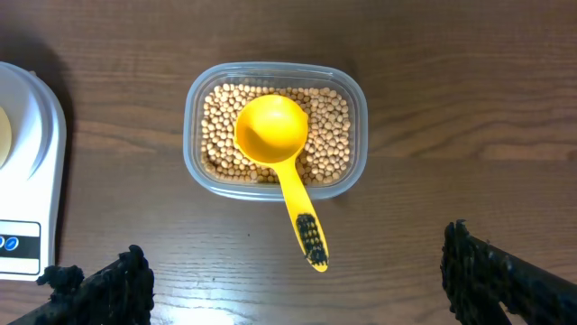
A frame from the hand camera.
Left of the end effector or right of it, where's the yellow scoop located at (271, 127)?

Hmm, left.

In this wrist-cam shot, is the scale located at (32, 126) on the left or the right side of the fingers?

Should be left.

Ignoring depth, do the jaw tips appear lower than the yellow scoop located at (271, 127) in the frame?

Yes.

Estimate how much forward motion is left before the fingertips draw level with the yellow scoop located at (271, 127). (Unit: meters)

0.185 meters or so.

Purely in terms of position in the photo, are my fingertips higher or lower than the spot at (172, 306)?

In the photo, the fingertips appear higher than the spot at (172, 306).

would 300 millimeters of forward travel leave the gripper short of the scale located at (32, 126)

no

